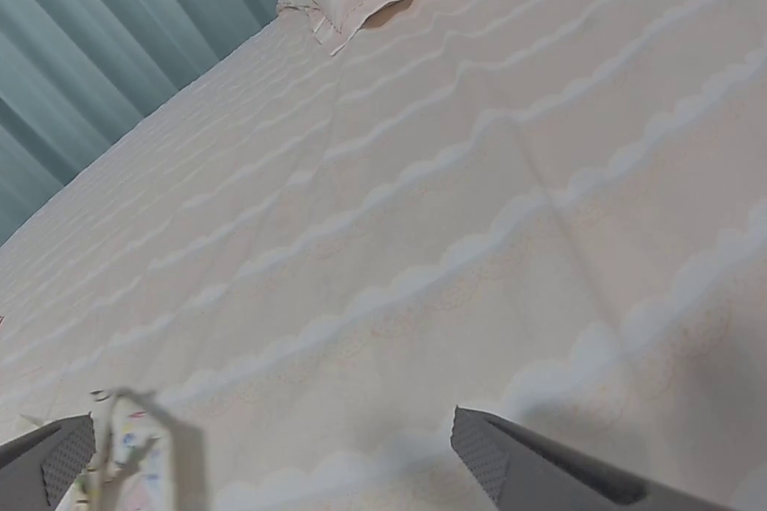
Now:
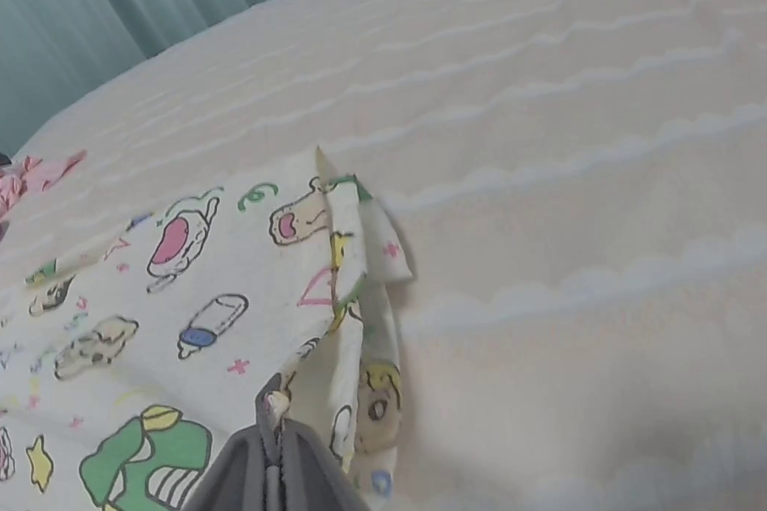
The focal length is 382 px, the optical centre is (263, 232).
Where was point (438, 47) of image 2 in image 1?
[221, 201]
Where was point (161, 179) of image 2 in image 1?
[36, 363]
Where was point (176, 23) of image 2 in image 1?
[82, 146]
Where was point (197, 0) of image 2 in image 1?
[94, 122]
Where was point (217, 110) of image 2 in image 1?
[78, 281]
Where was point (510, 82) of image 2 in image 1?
[252, 251]
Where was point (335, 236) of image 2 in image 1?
hidden
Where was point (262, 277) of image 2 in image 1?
hidden
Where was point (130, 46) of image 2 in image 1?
[46, 176]
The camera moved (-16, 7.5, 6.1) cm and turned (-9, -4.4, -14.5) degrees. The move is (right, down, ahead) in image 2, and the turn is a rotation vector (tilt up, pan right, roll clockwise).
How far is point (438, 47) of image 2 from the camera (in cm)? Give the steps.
Match in image 1: (221, 201)
Lens distortion: too large to triangulate
Estimated depth: about 31.6 cm
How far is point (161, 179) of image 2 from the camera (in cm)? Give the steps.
Match in image 1: (36, 363)
Lens distortion: too large to triangulate
Estimated depth: about 37.9 cm
